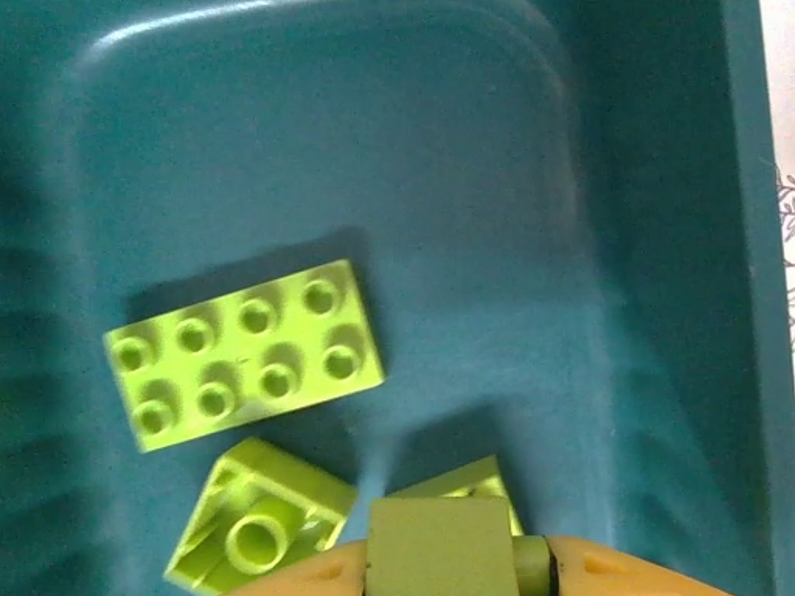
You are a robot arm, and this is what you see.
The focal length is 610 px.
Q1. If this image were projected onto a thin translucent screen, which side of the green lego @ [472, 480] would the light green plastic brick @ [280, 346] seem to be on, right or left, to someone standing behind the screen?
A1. right

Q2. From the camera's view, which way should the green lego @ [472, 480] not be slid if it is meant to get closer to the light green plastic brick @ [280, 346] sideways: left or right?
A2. right

